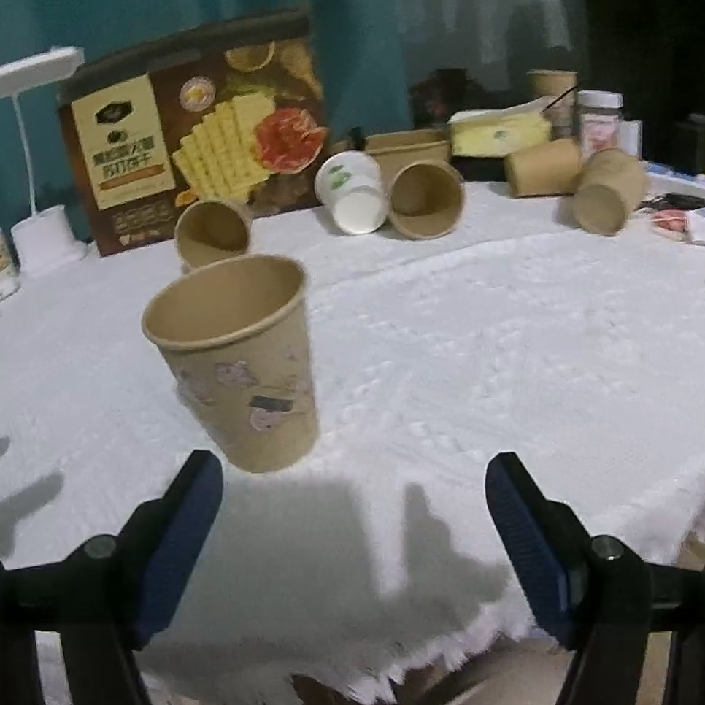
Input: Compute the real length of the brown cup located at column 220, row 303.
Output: My estimate is 99 mm.
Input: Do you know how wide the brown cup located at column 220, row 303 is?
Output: Somewhere near 57 mm.
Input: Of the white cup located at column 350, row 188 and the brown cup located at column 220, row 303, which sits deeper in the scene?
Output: Looks like the white cup.
